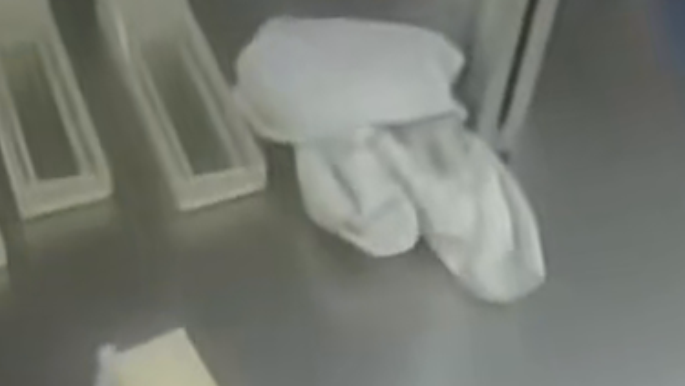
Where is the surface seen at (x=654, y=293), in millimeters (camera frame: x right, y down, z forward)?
(277, 89, 1166)

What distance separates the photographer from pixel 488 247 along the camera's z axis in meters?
0.669

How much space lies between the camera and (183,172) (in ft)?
2.326

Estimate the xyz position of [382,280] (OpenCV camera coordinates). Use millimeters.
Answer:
(22, 49, 726)

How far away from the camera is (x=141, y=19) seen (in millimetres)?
730

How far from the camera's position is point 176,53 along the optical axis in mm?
736

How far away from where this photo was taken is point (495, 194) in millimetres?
678

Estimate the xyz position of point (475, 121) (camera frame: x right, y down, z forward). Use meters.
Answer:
(0.074, -0.039, 0.724)

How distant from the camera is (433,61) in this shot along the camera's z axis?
26.90 inches

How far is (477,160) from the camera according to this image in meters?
0.678

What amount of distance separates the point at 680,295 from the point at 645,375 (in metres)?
0.081

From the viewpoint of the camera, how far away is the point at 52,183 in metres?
0.688

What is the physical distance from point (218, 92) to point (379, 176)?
0.411 ft

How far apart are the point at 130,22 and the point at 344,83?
13.5 cm

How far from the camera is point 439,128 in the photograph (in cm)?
67.3

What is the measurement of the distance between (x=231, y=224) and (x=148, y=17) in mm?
129

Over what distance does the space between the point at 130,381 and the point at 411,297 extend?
0.198 m

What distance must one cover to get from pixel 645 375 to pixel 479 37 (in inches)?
23.31
